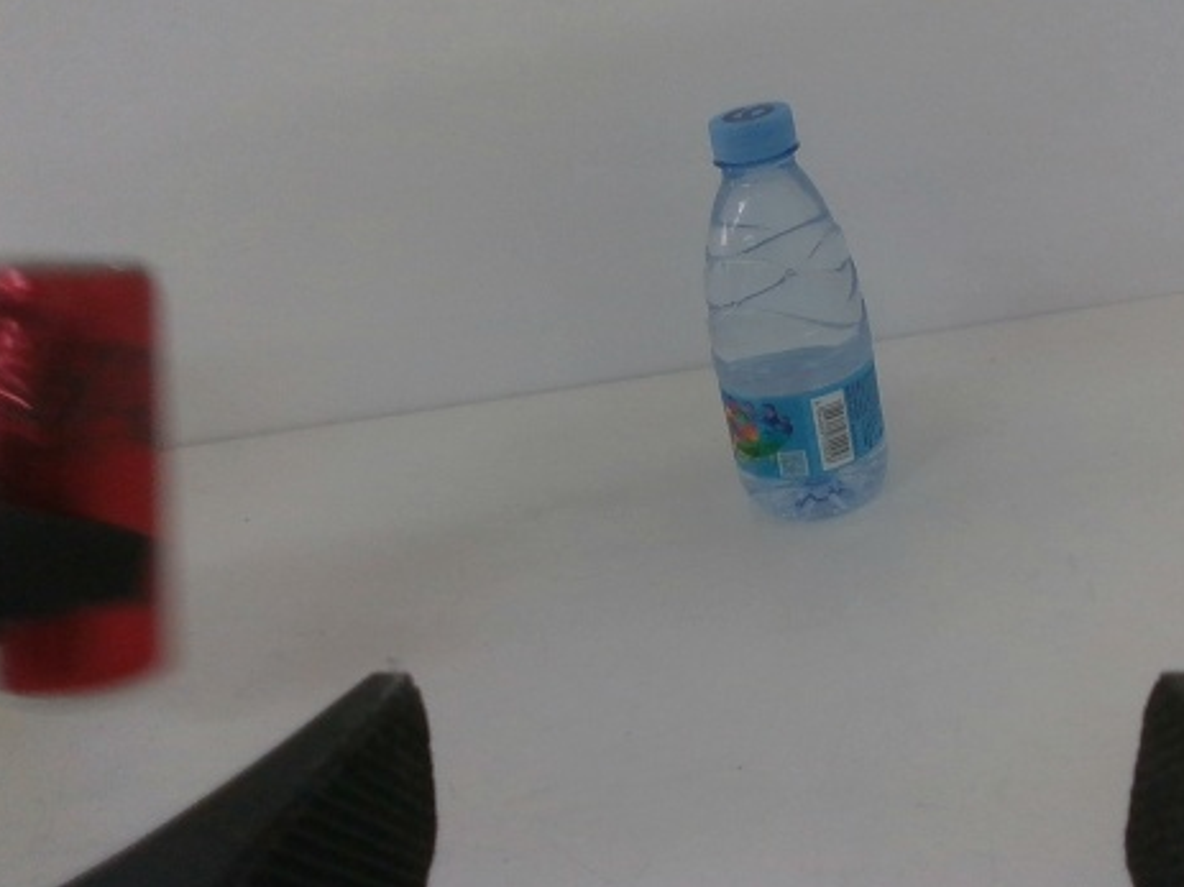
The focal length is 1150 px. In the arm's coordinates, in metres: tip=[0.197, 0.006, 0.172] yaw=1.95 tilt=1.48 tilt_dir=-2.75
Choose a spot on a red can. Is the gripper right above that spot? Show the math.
Red can: at (60, 315)
Where the gripper would land: below the image
Offset right in the image ~ -0.203 m
Offset up in the image ~ 0.235 m
Image right, in the arm's axes = (cos(yaw), sin(yaw)) = (cos(1.95), sin(1.95)) = (-0.370, 0.929)
Image up, in the arm's axes = (-sin(yaw), cos(yaw)) = (-0.929, -0.370)
Move = offset right * image right + offset up * image up = -0.203 * (-0.370, 0.929) + 0.235 * (-0.929, -0.370) = (-0.143, -0.276) m
Target = tip + move = (0.197, 0.006) + (-0.143, -0.276) = (0.054, -0.270) m
Length of the move = sqrt((-0.143)**2 + (-0.276)**2) = 0.311 m
Lined up (within 0.02 m)? 0.311 >= 0.02, so no
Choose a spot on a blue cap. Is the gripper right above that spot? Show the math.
Blue cap: at (753, 131)
Where the gripper would land: below the image
Offset right in the image ~ 0.007 m
Offset up in the image ~ 0.345 m
Image right, in the arm's axes = (cos(yaw), sin(yaw)) = (cos(1.95), sin(1.95)) = (-0.370, 0.929)
Image up, in the arm's axes = (-sin(yaw), cos(yaw)) = (-0.929, -0.370)
Move = offset right * image right + offset up * image up = 0.007 * (-0.370, 0.929) + 0.345 * (-0.929, -0.370) = (-0.323, -0.121) m
Target = tip + move = (0.197, 0.006) + (-0.323, -0.121) = (-0.126, -0.115) m
Length of the move = sqrt((-0.323)**2 + (-0.121)**2) = 0.345 m
Lined up (within 0.02 m)? 0.345 >= 0.02, so no
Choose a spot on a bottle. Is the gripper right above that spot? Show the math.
Bottle: at (791, 346)
Where the gripper would land: below the image
Offset right in the image ~ 0.007 m
Offset up in the image ~ 0.337 m
Image right, in the arm's axes = (cos(yaw), sin(yaw)) = (cos(1.95), sin(1.95)) = (-0.370, 0.929)
Image up, in the arm's axes = (-sin(yaw), cos(yaw)) = (-0.929, -0.370)
Move = offset right * image right + offset up * image up = 0.007 * (-0.370, 0.929) + 0.337 * (-0.929, -0.370) = (-0.316, -0.118) m
Target = tip + move = (0.197, 0.006) + (-0.316, -0.118) = (-0.119, -0.112) m
Length of the move = sqrt((-0.316)**2 + (-0.118)**2) = 0.337 m
Lined up (within 0.02 m)? 0.337 >= 0.02, so no
